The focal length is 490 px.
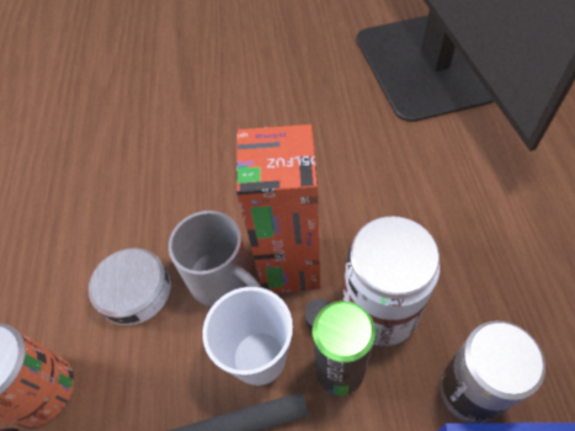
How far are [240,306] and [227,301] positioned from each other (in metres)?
0.023

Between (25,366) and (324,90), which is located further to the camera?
(324,90)

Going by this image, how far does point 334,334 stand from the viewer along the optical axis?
16.15 inches

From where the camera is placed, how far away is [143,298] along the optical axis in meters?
0.549

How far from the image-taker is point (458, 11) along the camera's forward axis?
61.4cm

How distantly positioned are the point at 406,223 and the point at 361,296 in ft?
0.264

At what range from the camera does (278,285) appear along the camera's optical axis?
0.560 metres

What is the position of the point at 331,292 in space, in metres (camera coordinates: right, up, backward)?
(0.053, -0.091, -0.574)

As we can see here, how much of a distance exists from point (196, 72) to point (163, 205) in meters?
0.258

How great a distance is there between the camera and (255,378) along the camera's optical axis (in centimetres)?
47.2

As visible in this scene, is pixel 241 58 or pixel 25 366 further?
pixel 241 58

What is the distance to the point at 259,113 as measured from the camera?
735mm

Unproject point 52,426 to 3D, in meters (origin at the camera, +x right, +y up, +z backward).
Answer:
(-0.240, -0.216, -0.518)

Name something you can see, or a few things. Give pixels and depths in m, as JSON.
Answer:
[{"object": "can", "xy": [129, 286], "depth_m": 0.558}, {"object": "mug", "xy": [209, 251], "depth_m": 0.608}]

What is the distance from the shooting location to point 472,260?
1.910ft

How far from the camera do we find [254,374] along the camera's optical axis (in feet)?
1.468

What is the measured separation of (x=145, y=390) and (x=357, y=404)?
224 millimetres
